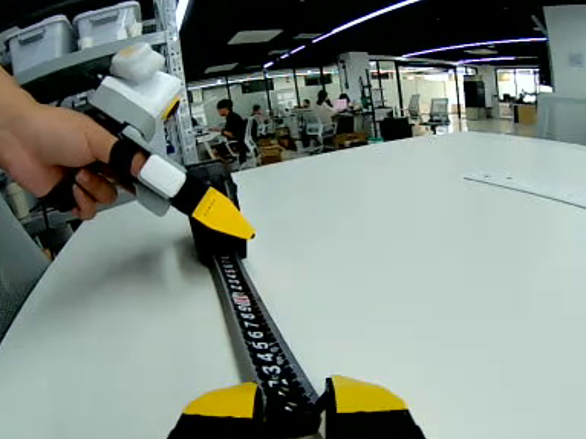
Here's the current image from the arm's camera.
The camera's distance to the spot at pixel [248, 332] comes out to 6.0 inches.
Measured from the camera, the spot at pixel [84, 367] is 6.0 inches away.
The spot at pixel [433, 65] lies at roughly 187.2 inches from the camera.
The camera's distance to the spot at pixel [57, 37] comes out to 34.8 inches.
